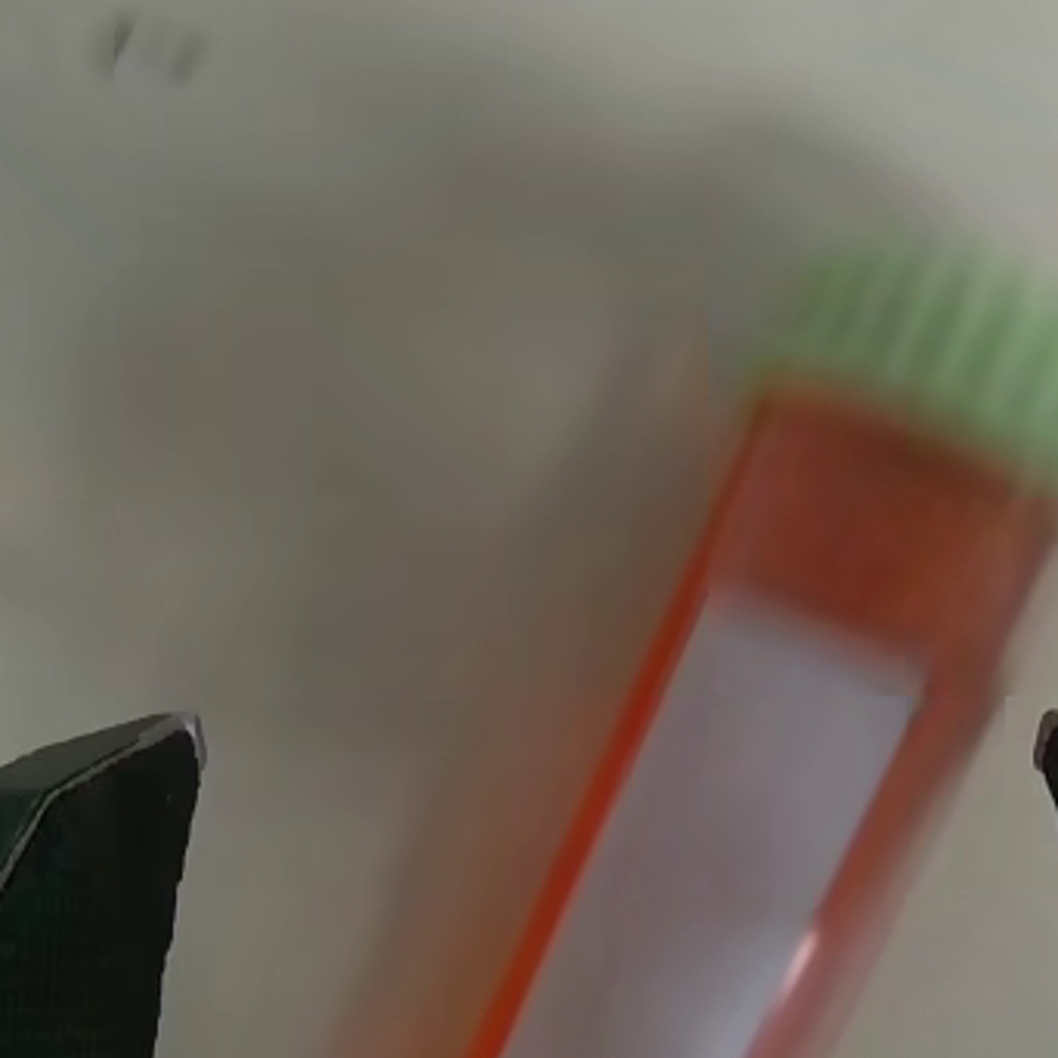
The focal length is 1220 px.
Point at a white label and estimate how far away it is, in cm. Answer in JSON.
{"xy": [685, 932], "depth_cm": 10.5}
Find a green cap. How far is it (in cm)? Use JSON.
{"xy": [976, 351], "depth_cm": 10.9}
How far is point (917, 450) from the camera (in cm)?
10.7
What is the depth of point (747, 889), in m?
0.105
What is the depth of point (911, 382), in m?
0.108
